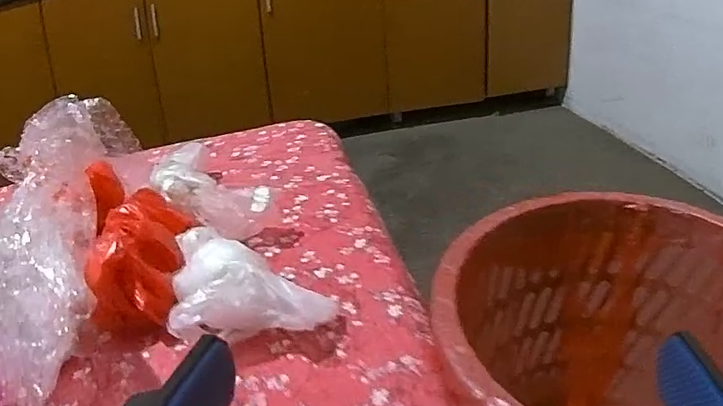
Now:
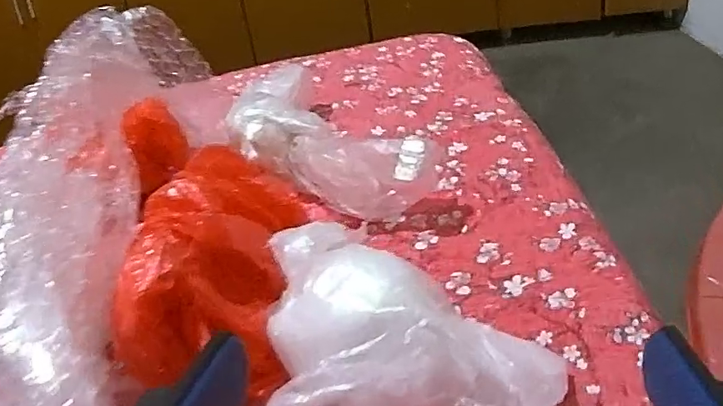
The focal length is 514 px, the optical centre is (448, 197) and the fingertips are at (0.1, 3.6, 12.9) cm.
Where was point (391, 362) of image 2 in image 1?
[232, 289]
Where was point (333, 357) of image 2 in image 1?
[204, 287]
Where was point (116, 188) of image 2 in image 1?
[83, 214]
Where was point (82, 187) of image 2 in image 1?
[62, 213]
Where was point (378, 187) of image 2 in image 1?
[243, 217]
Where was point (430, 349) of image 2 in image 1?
[252, 284]
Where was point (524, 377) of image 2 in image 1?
[305, 302]
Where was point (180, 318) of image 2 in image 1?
[125, 279]
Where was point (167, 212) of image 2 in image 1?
[119, 219]
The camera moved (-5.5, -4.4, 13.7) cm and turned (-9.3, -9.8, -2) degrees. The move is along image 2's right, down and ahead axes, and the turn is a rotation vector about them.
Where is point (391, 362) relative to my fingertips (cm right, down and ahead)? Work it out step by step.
Match in image 1: (232, 289)
Lens distortion: noticeable, but triangulation still works here
With the camera's turn undone = (232, 289) rotated by (9.3, 9.8, 2) degrees = (330, 196)
Disparity in y = 196 - 362 = -166 px
Pixels from centre = 196 - 197 = -1 px
Depth = (focal length × move down - pixels from centre × move ahead) / disparity = (514 × (-4.4) - (-1) × 13.7) / (-166) = (-2261.6 - (-13.7)) / (-166) = -2247.9 / (-166) = 13.5 cm
Right of the camera ≈ -1.6 cm
Down from the camera ≈ 4.6 cm
From the fingertips = (right, down, depth) - fingertips = (-1.6, 4.6, 13.5) - (0.1, 3.6, 12.9) = (-1.7, 1.0, 0.6) cm
If I closed now, would that point be between the fingertips? maybe
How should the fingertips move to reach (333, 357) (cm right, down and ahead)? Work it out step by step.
Match in image 1: (204, 287)
Lens distortion: noticeable, but triangulation still works here
With the camera's turn undone = (204, 287) rotated by (9.3, 9.8, 2) degrees = (306, 193)
Disparity in y = 193 - 357 = -164 px
Pixels from centre = 193 - 197 = -4 px
Depth = (focal length × move down - pixels from centre × move ahead) / disparity = (514 × (-4.4) - (-4) × 13.7) / (-164) = (-2261.6 - (-54.8)) / (-164) = -2206.8 / (-164) = 13.5 cm
Right of the camera ≈ -3.2 cm
Down from the camera ≈ 4.4 cm
From the fingertips = (right, down, depth) - fingertips = (-3.2, 4.4, 13.5) - (0.1, 3.6, 12.9) = (-3.3, 0.8, 0.6) cm
If I closed now, would that point be between the fingertips? maybe
